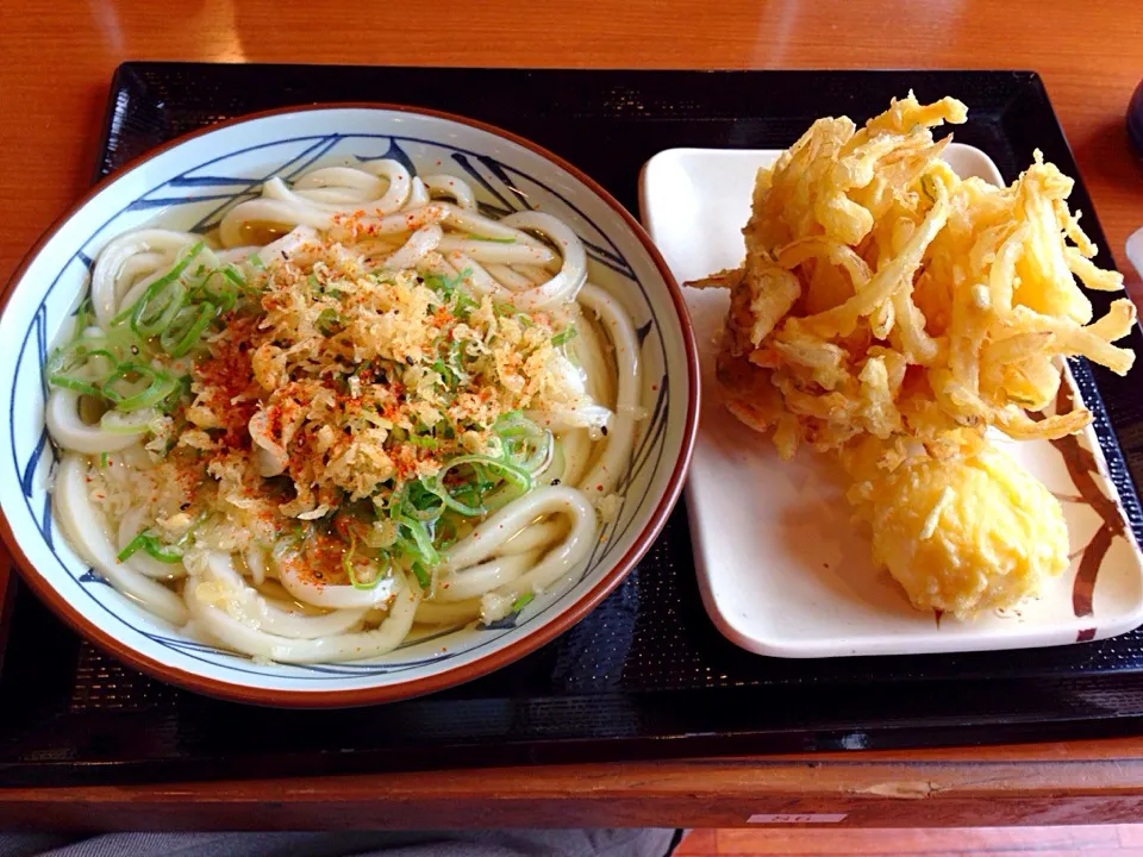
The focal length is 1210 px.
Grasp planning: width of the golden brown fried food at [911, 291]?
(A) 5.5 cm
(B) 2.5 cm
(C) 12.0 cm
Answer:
C
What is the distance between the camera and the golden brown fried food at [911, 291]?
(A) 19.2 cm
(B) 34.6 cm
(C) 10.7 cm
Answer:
B
